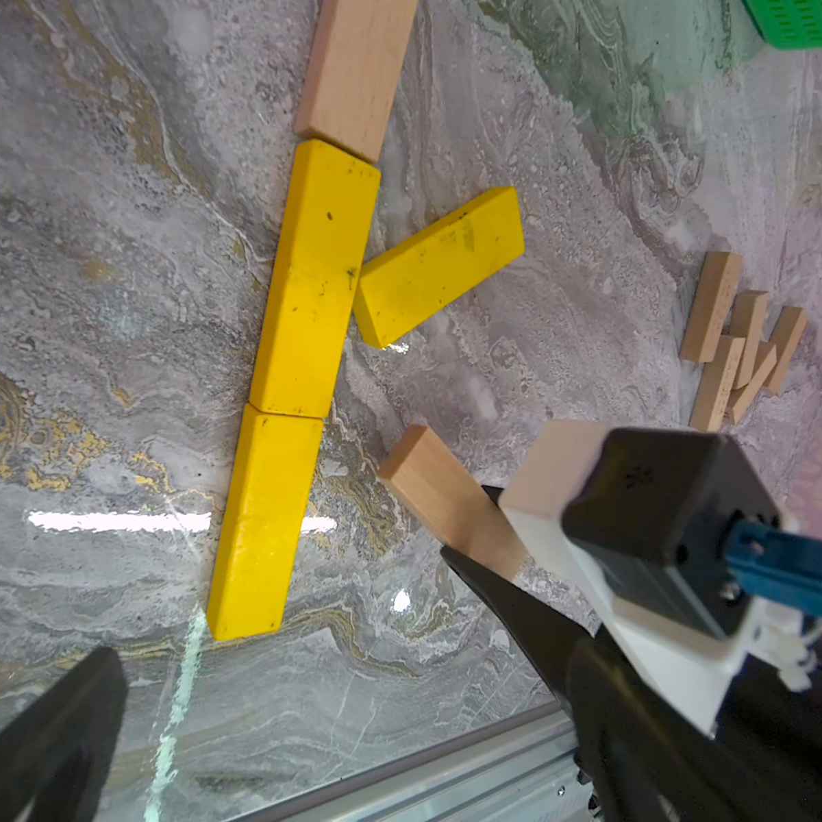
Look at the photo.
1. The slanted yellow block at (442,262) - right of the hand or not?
Yes.
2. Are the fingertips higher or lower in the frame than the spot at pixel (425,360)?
Lower.
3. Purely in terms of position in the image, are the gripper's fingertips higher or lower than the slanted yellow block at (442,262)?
Lower.
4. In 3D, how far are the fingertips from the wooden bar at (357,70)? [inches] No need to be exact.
7 inches.
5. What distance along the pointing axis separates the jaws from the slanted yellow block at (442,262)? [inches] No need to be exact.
5 inches.
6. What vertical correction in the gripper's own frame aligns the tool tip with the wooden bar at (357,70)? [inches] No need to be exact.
Up 4 inches.
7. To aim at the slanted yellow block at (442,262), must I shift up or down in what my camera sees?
Up.
